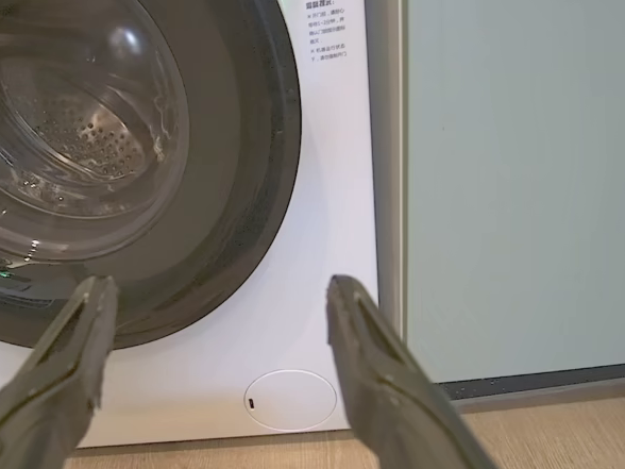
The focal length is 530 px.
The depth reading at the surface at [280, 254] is 54.6 centimetres.
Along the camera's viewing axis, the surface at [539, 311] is 64.5 centimetres out.
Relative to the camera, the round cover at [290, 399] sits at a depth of 66.0 centimetres.
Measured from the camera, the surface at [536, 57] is 49.2 centimetres away.
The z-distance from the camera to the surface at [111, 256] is 51.5 centimetres.
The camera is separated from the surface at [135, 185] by 50.1 centimetres.
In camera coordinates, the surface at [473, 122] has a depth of 51.5 centimetres.
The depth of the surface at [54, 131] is 47.4 centimetres.
